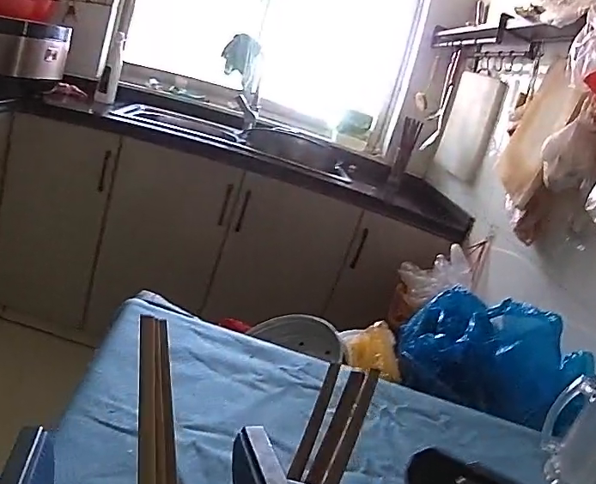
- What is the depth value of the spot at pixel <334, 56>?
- Its depth is about 204.0 cm.
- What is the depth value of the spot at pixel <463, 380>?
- Its depth is about 90.5 cm.
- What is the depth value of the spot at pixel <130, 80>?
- Its depth is about 200.8 cm.
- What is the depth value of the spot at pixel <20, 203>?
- Its depth is about 149.2 cm.
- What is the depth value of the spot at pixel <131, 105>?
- Its depth is about 179.2 cm.
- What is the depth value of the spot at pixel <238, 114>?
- Its depth is about 196.2 cm.
